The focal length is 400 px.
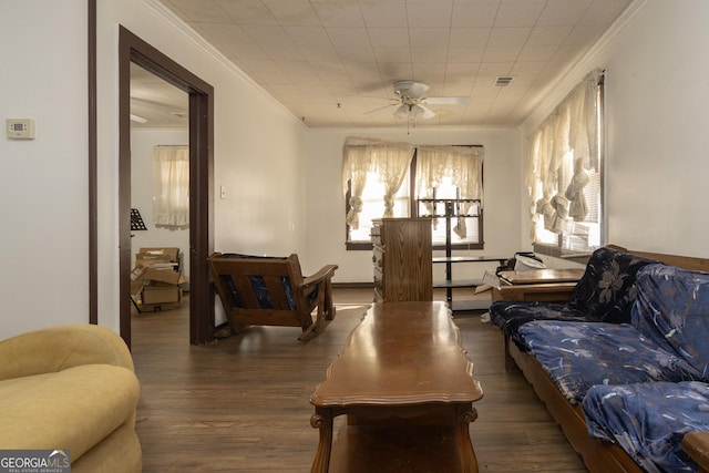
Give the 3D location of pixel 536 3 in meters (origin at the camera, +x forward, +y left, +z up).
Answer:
(2.88, -1.31, 1.67)

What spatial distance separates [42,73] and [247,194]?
7.83 ft

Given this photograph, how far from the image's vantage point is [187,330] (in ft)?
13.5

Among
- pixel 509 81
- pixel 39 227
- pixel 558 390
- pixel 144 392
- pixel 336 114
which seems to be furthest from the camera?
pixel 336 114

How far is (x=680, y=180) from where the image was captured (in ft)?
7.94

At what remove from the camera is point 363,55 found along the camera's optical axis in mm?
3770

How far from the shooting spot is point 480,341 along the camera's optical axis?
3.61m

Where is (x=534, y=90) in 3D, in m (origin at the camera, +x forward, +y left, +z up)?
(4.84, -2.17, 1.76)

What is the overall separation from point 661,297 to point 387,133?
17.4 feet

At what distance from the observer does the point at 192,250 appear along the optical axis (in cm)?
361

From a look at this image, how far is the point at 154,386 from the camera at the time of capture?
2674mm

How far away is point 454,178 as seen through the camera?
674 centimetres

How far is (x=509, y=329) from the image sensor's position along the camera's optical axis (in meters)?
2.48

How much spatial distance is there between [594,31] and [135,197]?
649 cm

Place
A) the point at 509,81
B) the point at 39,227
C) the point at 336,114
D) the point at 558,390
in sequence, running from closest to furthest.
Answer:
1. the point at 558,390
2. the point at 39,227
3. the point at 509,81
4. the point at 336,114

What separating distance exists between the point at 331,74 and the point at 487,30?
165 cm

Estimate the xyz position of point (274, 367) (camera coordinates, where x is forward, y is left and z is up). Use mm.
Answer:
(3027, 606, -986)

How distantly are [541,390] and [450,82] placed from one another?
350 centimetres

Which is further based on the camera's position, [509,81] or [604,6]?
[509,81]

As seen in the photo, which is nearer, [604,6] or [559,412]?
[559,412]

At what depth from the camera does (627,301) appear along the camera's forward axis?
230 cm

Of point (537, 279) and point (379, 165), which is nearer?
point (537, 279)

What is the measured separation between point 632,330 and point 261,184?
3.93m
